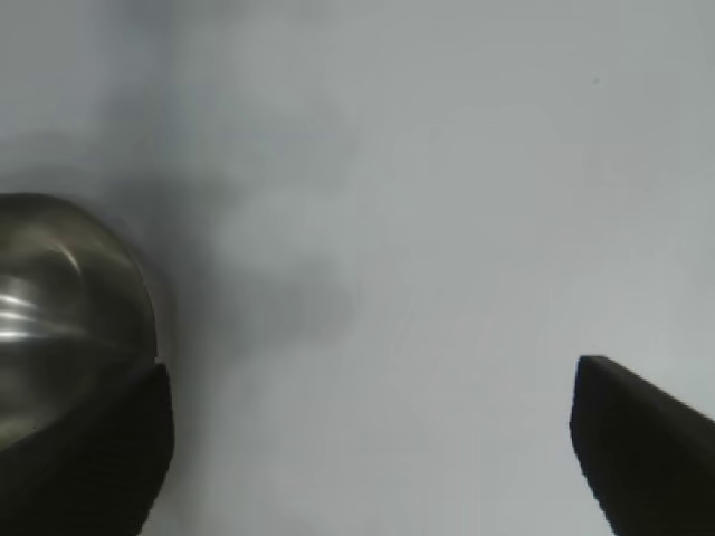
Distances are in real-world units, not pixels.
Between the spot at (509, 256) and the spot at (457, 452), the distance is 145 mm.
Relative to the camera, the spot at (63, 64) sits at a depth of 465 mm.
Looking through the camera, the spot at (636, 142) is about 413 mm away.
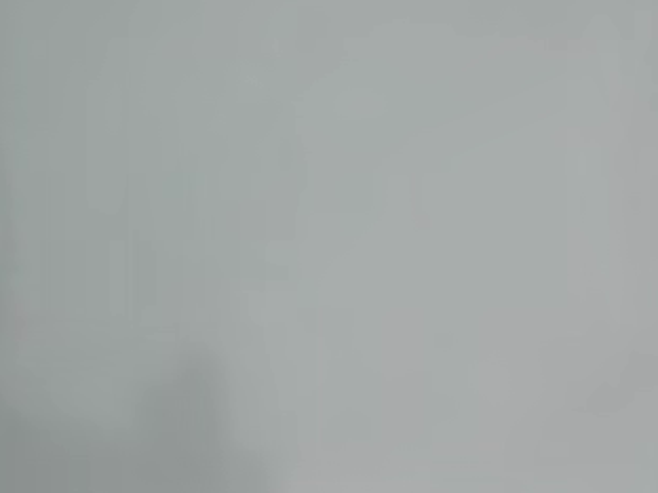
Between the spot at (595, 340) and the spot at (536, 26), the distance is 182 mm.
Relative to the camera, the spot at (161, 76) sits at a depth of 501 mm.
Looking through the camera, the spot at (593, 445) is about 371 mm away.
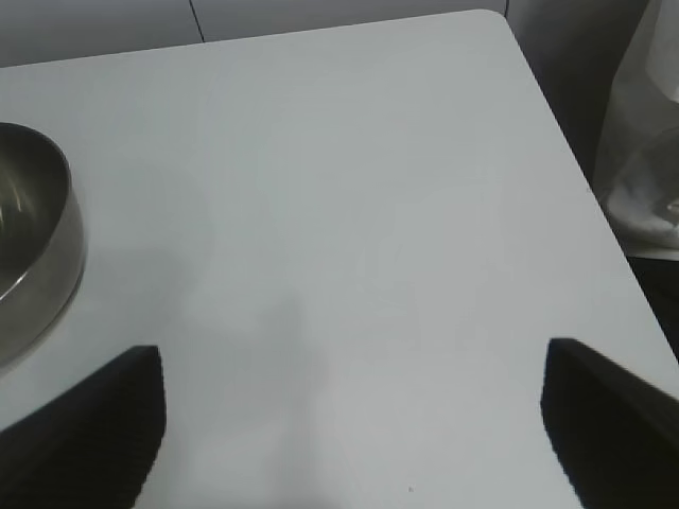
Between the spot at (440, 351) and the spot at (481, 136), the distance is 232 mm.
Relative to the camera, the spot at (109, 138) sits at a depth of 528 mm.
Looking through the camera, the spot at (481, 136) is about 507 mm away.
